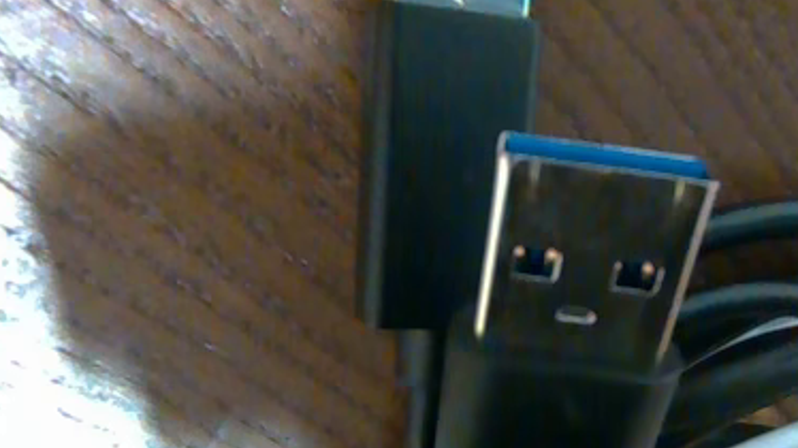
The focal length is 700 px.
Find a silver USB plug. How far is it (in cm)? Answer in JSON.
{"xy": [600, 216], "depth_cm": 5.2}
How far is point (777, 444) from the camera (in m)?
0.076
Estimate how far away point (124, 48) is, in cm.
6.0
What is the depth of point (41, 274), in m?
0.067
